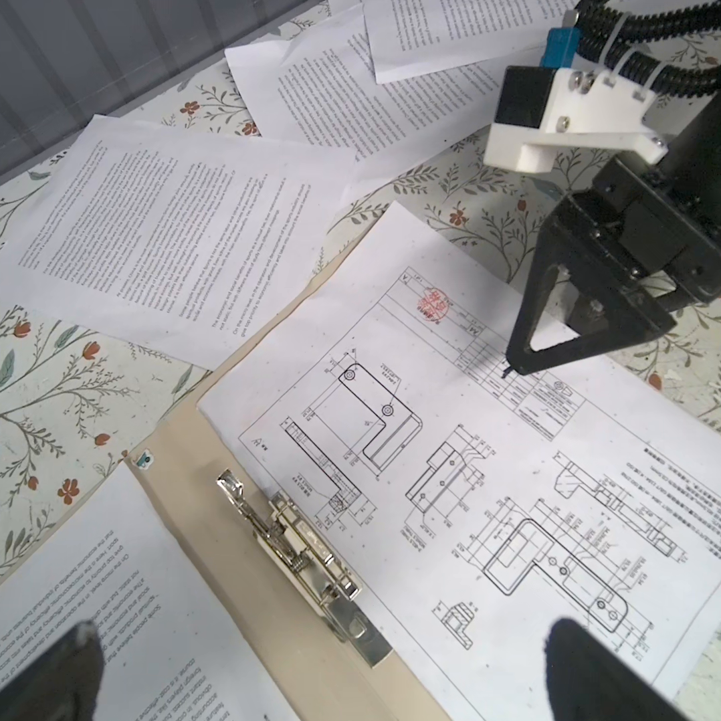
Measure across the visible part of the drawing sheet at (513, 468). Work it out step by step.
True size ~ 20.9 cm
Edges: (369, 615), (616, 364)
Apparent size = sqrt((616 - 369)**2 + (615 - 364)**2) = 352 px
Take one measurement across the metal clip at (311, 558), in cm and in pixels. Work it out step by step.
True size ~ 3.0 cm
Edges: (290, 576), (329, 545)
Apparent size = sqrt((329 - 290)**2 + (576 - 545)**2) = 50 px
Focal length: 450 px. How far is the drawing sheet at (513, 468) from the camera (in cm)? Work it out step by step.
Depth = focal length * true size / apparent size = 450 * 20.9 / 352 = 26.7 cm
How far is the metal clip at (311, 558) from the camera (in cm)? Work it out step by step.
Depth = focal length * true size / apparent size = 450 * 3.0 / 50 = 27.0 cm
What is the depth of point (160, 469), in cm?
31.1
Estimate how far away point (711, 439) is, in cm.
26.0
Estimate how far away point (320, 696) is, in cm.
24.7
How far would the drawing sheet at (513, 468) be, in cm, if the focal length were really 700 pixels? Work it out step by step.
Depth = focal length * true size / apparent size = 700 * 20.9 / 352 = 41.6 cm
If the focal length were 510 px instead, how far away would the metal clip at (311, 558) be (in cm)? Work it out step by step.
Depth = focal length * true size / apparent size = 510 * 3.0 / 50 = 30.6 cm
